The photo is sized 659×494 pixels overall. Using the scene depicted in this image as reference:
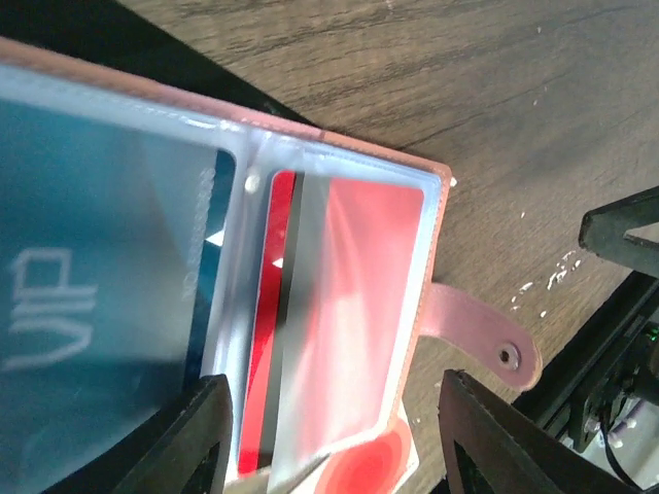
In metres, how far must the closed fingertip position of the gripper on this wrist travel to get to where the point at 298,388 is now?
0.02

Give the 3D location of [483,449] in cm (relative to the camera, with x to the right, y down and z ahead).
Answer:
(2.6, 3.5, 7.0)

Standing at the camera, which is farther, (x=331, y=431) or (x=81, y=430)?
(x=331, y=431)

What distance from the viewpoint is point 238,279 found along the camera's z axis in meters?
0.09

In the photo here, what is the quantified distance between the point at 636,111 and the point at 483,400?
0.25 metres

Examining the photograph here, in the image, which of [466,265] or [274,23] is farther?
[466,265]

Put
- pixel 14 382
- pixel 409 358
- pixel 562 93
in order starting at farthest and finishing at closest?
1. pixel 562 93
2. pixel 409 358
3. pixel 14 382

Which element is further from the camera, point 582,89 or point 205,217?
point 582,89

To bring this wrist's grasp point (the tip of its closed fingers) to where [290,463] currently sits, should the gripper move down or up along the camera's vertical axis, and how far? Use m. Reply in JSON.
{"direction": "down", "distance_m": 0.030}

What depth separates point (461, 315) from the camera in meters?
0.15

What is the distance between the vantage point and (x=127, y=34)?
0.251ft

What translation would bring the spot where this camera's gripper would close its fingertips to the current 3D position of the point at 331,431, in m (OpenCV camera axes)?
(-0.001, 0.024, 0.034)

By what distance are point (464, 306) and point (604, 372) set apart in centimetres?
23.5

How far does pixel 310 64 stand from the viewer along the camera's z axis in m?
0.10

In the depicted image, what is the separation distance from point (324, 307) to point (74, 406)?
6.2 centimetres

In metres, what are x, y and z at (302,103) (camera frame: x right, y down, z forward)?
(-0.008, -0.038, 0.103)

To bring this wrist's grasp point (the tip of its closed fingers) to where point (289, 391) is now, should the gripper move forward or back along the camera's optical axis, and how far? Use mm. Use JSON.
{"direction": "forward", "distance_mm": 19}

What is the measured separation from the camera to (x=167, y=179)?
74mm

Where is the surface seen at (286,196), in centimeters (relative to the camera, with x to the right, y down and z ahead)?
(-1.1, -1.3, 9.7)

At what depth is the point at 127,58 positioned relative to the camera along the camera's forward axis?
0.08m

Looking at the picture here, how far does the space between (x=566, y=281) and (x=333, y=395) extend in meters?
0.18

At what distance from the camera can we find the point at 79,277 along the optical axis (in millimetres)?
69

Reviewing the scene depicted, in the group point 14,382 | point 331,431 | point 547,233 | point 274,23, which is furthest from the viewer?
point 547,233

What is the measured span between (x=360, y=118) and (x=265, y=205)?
0.141 feet

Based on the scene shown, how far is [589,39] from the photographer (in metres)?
0.18

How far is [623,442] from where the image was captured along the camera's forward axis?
411 millimetres
